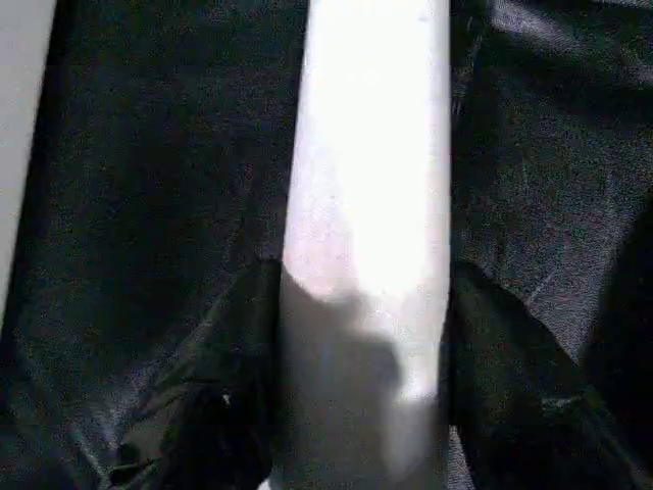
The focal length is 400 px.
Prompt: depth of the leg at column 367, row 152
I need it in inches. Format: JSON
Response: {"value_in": 3.5}

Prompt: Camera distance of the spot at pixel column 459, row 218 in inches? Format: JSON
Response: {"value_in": 5.4}

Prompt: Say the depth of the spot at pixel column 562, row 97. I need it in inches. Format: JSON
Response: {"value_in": 5.4}

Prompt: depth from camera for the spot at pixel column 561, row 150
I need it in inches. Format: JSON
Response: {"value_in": 5.3}

